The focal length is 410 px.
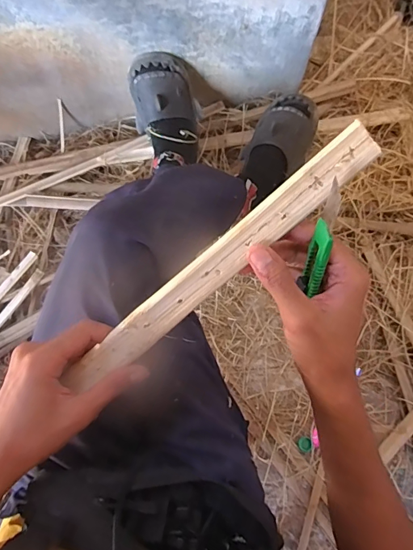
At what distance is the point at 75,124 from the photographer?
106.1cm

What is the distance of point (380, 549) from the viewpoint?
38.4cm

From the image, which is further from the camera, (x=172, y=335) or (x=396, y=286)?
(x=396, y=286)

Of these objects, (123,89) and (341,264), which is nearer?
(341,264)

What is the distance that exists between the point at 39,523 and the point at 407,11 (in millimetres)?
1373

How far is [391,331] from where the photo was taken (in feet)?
2.975

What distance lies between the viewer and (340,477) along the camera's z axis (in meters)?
0.388

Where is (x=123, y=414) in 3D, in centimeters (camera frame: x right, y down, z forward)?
(-11.0, 18.6, 54.5)

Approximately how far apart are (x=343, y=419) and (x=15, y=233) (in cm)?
94.5

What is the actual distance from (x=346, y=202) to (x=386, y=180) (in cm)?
12.0

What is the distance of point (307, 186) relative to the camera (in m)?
0.296

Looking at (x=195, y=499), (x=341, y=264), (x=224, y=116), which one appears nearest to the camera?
(x=341, y=264)

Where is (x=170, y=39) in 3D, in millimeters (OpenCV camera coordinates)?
(-73, -480, 831)

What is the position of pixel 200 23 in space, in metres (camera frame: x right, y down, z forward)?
(-0.012, -0.491, 0.797)

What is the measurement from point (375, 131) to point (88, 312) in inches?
32.52

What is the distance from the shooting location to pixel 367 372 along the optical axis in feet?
2.995

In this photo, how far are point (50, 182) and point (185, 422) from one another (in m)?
0.737

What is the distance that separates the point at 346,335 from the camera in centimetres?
32.4

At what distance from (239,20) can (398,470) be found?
38.95 inches

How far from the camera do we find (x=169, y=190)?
1.952 feet

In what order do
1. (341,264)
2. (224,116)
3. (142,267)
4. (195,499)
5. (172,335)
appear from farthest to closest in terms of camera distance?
1. (224,116)
2. (172,335)
3. (142,267)
4. (195,499)
5. (341,264)

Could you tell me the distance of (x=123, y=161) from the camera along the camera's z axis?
1.034 metres

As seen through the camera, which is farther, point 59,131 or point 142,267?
point 59,131
